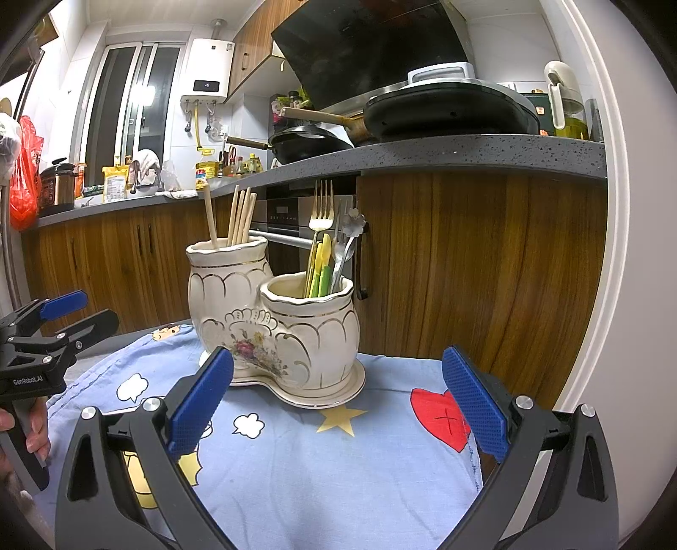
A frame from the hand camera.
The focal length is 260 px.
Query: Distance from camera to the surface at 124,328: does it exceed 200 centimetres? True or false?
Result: False.
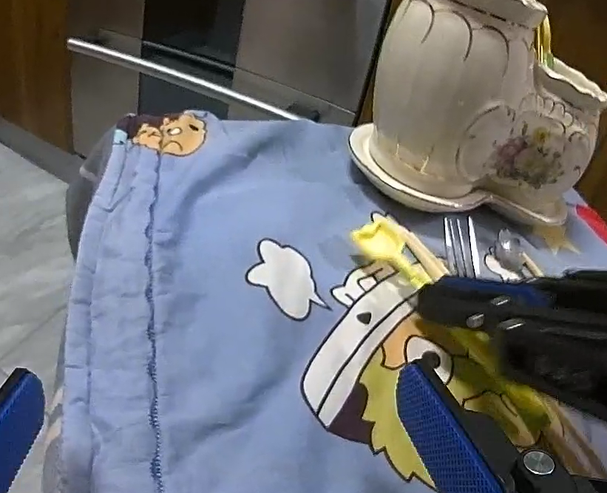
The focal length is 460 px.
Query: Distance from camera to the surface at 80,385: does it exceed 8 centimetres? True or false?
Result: True.
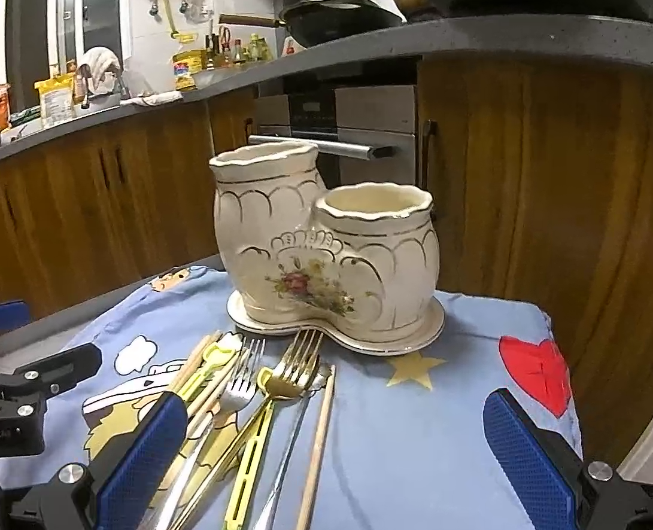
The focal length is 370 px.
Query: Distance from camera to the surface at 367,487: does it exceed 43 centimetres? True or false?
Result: False.
